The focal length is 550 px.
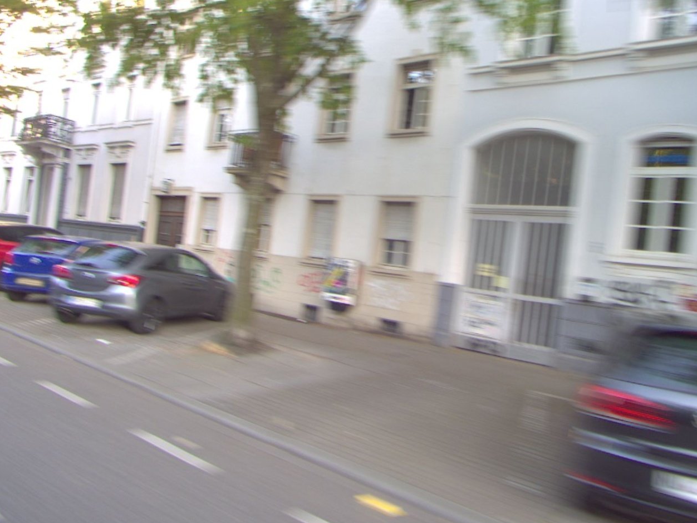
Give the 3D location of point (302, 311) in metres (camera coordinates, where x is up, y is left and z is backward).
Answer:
(-1.26, 1.17, -14.53)

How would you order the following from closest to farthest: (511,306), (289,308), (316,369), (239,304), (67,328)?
(316,369) < (239,304) < (67,328) < (511,306) < (289,308)

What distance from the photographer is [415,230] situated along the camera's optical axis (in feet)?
40.2

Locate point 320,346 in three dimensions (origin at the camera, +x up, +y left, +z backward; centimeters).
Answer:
(-150, 50, -1010)

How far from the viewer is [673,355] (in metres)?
3.33

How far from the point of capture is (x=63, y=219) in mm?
24624

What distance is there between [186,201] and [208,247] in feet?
8.24

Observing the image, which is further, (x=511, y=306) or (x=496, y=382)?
(x=511, y=306)

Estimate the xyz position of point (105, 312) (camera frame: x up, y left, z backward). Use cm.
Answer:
(-81, 387, -933)

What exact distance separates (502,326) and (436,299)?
155 centimetres

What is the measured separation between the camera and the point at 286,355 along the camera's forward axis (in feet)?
28.1

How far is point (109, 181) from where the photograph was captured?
22523 mm

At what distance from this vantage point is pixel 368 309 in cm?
1297

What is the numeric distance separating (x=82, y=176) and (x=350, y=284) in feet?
53.3

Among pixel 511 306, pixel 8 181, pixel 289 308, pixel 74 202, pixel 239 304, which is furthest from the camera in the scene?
pixel 8 181

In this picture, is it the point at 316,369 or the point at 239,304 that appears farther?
the point at 239,304

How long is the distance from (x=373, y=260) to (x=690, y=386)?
1001 centimetres

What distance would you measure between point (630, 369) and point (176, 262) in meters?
8.73

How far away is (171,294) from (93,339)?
1.63m

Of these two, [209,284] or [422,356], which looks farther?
[209,284]

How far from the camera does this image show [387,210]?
42.9 feet

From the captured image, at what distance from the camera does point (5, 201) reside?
30309 mm

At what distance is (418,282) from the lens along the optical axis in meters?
12.0
